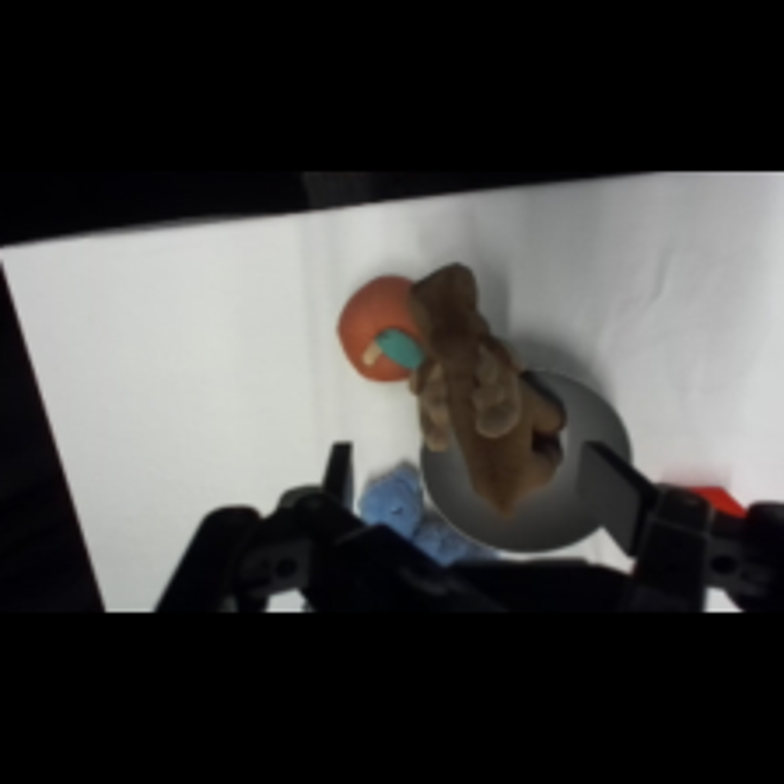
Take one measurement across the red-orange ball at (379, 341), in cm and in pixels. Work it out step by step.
True size: about 8.7 cm
Opposite edges: (379, 278), (379, 379)
Apparent size = 379 - 278 = 101 px
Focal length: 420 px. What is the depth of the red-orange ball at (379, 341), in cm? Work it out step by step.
Distance from the camera = focal length * true size / apparent size = 420 * 8.7 / 101 = 36.2 cm
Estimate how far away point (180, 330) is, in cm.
46.8
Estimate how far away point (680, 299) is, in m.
0.359
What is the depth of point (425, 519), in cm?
44.4
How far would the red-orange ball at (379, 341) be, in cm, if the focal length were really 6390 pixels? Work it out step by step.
Distance from the camera = focal length * true size / apparent size = 6390 * 8.7 / 101 = 550.4 cm
